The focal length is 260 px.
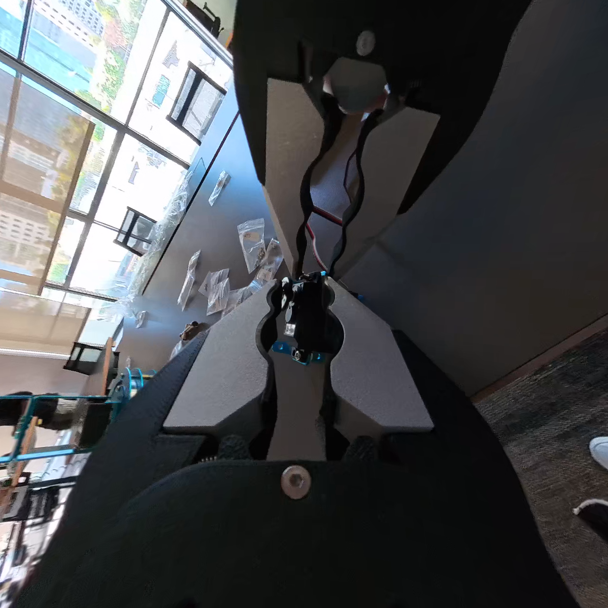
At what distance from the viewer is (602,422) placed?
73.4 centimetres

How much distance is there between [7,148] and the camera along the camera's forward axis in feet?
8.268

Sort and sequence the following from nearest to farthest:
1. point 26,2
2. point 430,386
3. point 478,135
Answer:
point 430,386 < point 478,135 < point 26,2

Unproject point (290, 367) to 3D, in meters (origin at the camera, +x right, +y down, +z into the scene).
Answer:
(-0.011, 0.053, 0.213)

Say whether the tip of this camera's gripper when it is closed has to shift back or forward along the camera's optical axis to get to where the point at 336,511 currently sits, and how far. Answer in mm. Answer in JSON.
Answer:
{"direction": "back", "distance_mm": 107}

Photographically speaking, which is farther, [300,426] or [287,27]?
[300,426]

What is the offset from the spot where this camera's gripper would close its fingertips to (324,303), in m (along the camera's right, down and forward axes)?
(0.011, 0.014, -0.026)

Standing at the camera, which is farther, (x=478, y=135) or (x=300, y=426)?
(x=300, y=426)

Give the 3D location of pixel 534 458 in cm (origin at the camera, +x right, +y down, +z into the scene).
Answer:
(73.1, 49.1, 80.9)

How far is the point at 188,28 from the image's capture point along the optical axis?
2.446m

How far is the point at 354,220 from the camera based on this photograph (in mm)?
128

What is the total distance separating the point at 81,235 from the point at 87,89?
5.348 ft

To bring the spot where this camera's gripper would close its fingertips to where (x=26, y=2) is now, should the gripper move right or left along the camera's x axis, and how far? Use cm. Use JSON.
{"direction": "left", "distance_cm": 221.4}

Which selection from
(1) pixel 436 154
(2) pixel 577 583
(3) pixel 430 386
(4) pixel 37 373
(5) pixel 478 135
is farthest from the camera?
(4) pixel 37 373

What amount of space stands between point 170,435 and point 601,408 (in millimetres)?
1157

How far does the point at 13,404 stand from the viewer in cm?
289.2

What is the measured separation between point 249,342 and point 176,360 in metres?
0.023

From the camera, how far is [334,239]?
0.703 feet

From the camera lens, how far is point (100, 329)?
435.6cm

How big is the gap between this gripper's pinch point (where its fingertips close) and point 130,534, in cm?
12.5

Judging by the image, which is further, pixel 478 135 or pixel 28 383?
pixel 28 383

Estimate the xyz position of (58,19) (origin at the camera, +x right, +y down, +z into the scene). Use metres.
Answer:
(-2.065, -2.396, 2.148)

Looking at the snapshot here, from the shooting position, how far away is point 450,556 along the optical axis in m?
0.041

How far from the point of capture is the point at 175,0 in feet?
6.789

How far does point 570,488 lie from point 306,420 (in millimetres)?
1056

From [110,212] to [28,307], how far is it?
1914 mm

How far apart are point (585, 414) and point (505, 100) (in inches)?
41.29
